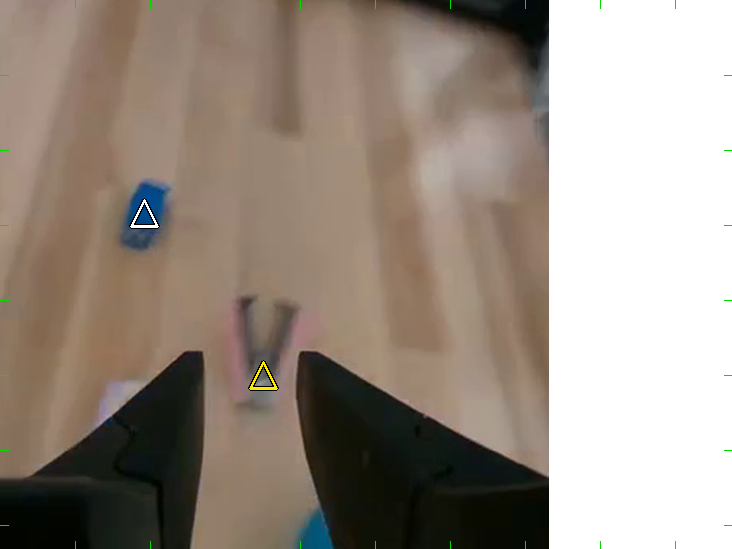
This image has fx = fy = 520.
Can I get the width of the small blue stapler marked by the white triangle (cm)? 2.2
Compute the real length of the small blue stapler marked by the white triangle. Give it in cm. 4.0
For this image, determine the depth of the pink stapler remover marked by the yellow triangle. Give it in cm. 26.5
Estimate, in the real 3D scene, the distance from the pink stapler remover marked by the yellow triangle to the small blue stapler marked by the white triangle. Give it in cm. 10.7
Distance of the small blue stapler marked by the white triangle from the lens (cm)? 28.3
